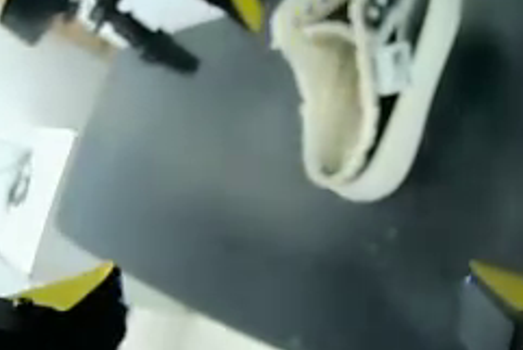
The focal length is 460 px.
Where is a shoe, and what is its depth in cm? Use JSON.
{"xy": [372, 55], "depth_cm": 30.9}
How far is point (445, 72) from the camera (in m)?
0.356
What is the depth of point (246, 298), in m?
0.386
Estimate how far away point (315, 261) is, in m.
0.358
